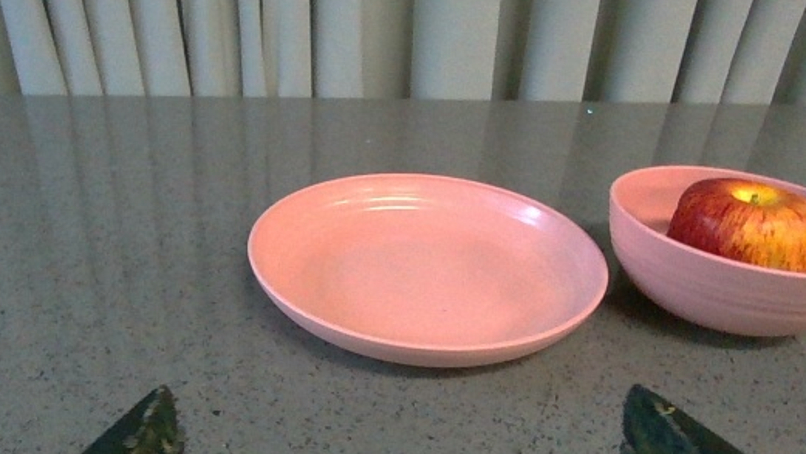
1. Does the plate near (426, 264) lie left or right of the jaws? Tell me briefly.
Confirmed: right.
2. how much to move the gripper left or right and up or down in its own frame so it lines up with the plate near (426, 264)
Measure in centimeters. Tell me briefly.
Go 4.8 cm right and 11.6 cm down.
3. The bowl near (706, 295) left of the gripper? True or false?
False.
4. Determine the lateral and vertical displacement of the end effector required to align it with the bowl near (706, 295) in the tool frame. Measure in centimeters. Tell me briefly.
It's 16.8 cm right and 8.8 cm down.
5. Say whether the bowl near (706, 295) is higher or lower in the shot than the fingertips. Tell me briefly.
The bowl near (706, 295) is higher in the shot.
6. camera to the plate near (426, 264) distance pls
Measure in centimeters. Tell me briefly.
It's roughly 37.2 cm from the lens.
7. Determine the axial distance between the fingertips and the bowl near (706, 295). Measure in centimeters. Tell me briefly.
About 16.6 cm.
